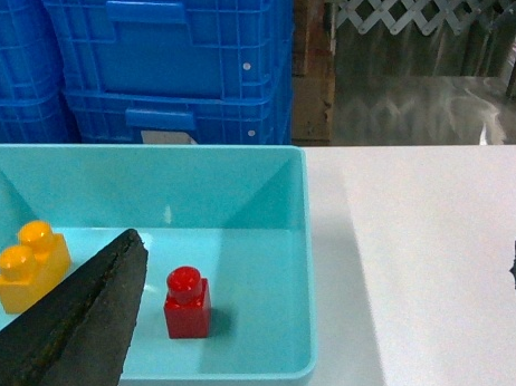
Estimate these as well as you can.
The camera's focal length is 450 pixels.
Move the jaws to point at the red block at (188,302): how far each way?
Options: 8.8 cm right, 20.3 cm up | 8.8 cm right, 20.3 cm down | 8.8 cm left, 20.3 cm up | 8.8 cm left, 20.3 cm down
8.8 cm left, 20.3 cm down

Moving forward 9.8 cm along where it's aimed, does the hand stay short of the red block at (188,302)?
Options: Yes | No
Yes

